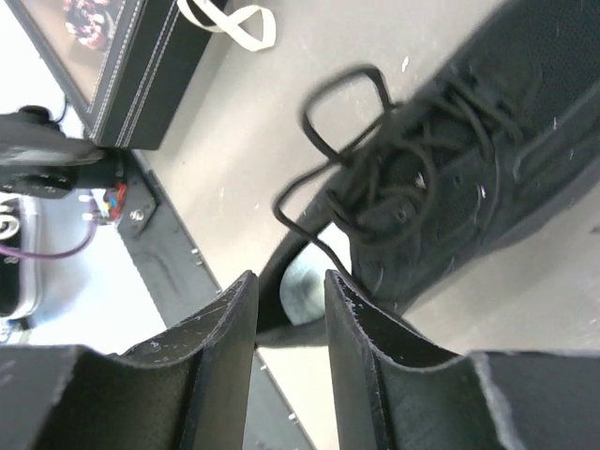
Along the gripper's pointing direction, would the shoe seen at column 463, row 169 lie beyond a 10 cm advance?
no
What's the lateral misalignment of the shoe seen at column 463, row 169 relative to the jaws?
About 7.9 cm right.
